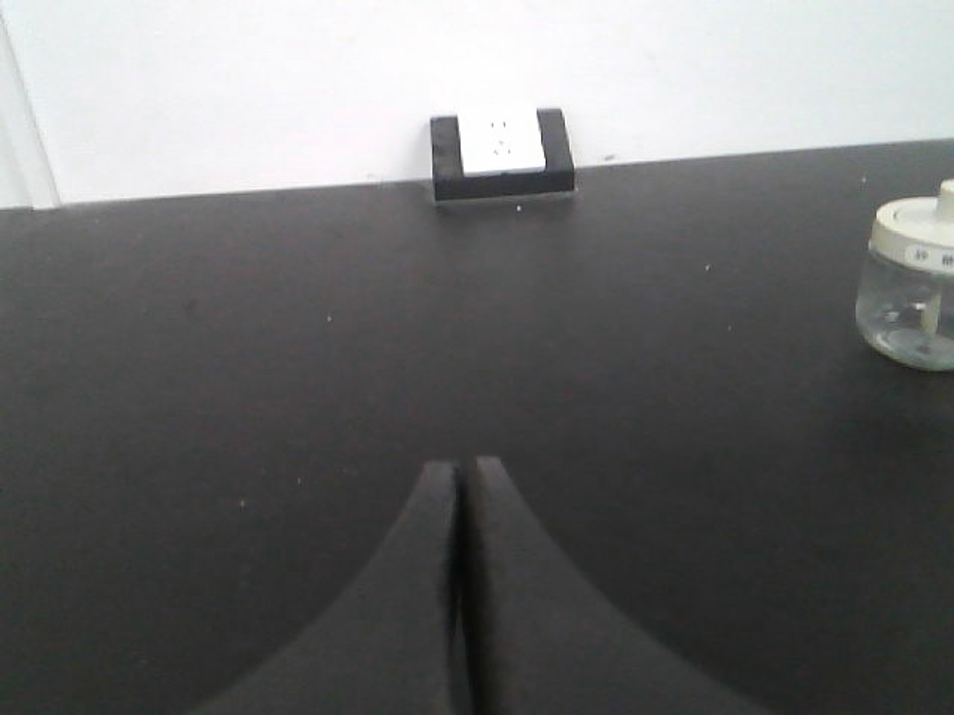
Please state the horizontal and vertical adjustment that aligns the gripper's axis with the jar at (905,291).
9.8 inches right, 2.4 inches down

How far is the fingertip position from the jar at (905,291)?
14.8 inches

